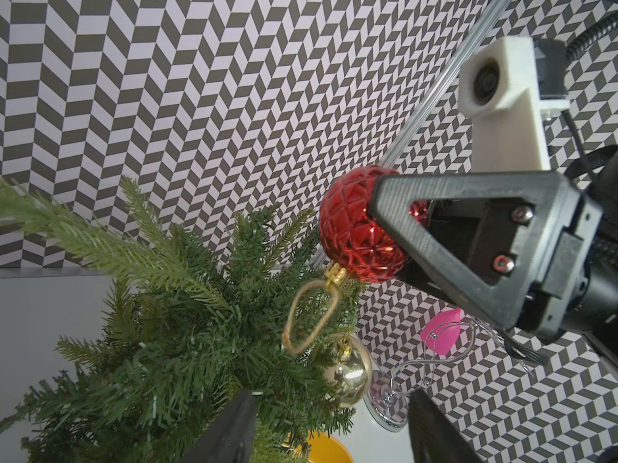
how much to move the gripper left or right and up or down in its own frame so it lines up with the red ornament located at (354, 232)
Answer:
Right: 2.1 centimetres; up: 3.5 centimetres.
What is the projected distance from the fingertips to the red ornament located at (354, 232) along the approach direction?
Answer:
4.9 centimetres.
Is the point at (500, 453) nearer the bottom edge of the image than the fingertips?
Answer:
Yes.
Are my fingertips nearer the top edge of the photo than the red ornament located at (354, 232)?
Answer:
No.
